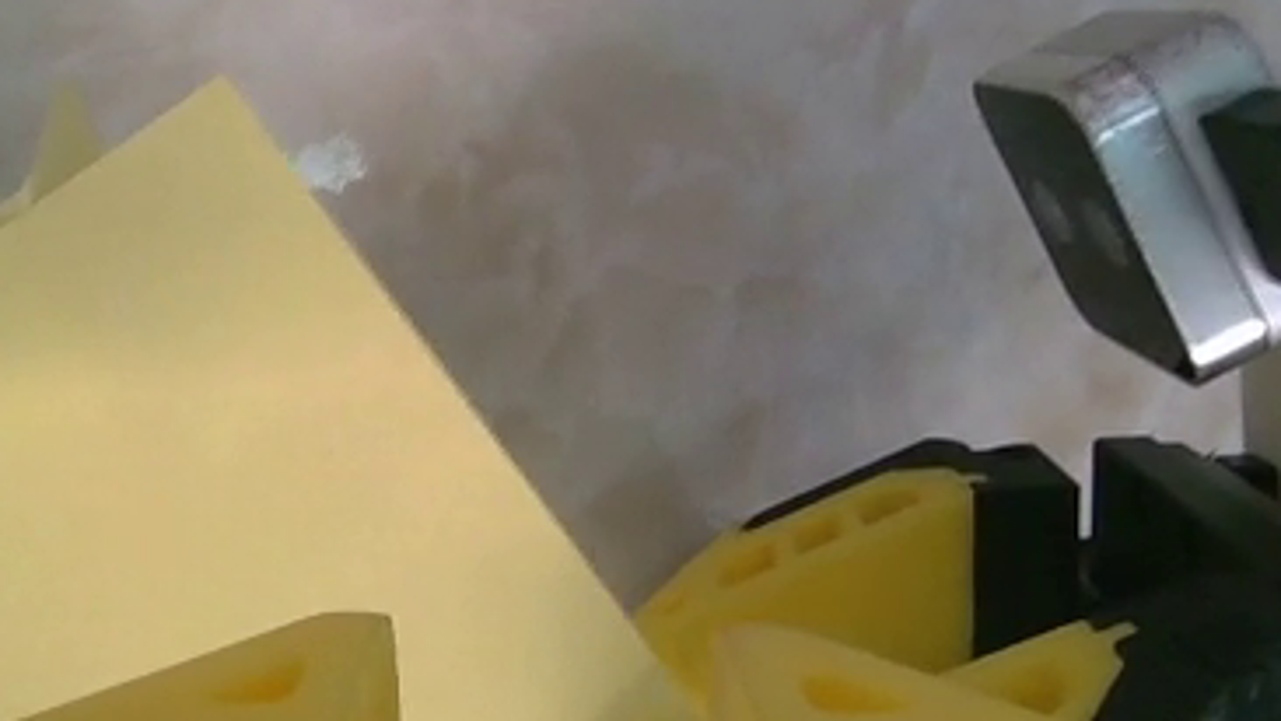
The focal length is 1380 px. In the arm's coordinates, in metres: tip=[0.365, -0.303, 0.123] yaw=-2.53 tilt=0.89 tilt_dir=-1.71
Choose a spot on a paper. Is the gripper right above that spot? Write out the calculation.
Paper: pixel (152, 432)
Going straight down, the gripper lands at: (173, 587)
Error right in the image ≈ -0.004 m
Error up in the image ≈ 0.016 m
Image right, in the arm's axes = (cos(yaw), sin(yaw)) = (cos(-2.53), sin(-2.53)) = (-0.819, -0.574)
Image up, in the arm's axes = (-sin(yaw), cos(yaw)) = (0.574, -0.819)
Move = error right × image right + error up × image up = -0.004 × (-0.819, -0.574) + 0.016 × (0.574, -0.819) = (0.012, -0.011) m
Goal = tip + move = (0.365, -0.303) + (0.012, -0.011) = (0.377, -0.314) m
Length of the move = √(0.012² + (-0.011)²) = 0.016 m
Lined up (within 0.02 m)? 0.016 < 0.02, so yes
